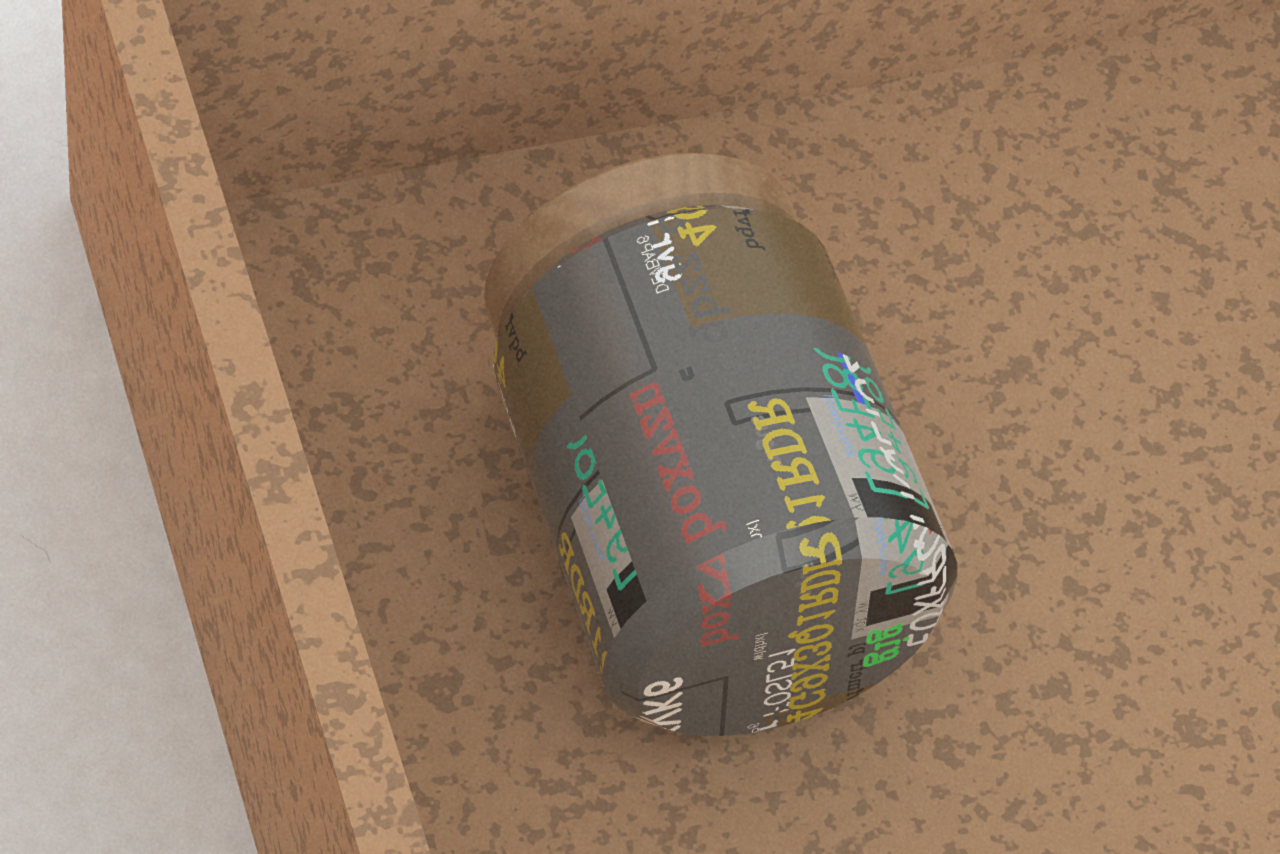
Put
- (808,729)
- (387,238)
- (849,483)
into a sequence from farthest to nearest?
(387,238) → (808,729) → (849,483)

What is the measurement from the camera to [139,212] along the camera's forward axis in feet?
2.49

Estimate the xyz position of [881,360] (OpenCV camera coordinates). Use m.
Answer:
(0.057, -0.016, 0.864)

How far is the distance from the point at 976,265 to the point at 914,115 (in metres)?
0.05

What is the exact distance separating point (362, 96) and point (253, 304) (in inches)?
6.03

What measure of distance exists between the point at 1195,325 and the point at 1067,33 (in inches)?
3.49

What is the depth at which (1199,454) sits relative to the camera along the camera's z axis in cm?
85.8

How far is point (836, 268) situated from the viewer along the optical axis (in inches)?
34.59

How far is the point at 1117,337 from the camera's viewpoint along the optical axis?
2.872 ft

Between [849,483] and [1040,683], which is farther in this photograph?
[1040,683]

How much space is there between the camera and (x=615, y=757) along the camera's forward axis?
0.80 metres

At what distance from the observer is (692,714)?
0.78 m

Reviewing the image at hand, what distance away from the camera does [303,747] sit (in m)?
0.69

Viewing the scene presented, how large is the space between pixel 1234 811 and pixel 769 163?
0.657ft

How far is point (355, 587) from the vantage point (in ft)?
2.67

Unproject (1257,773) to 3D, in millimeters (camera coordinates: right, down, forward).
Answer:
(137, 77, 810)

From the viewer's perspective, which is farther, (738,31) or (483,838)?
(738,31)
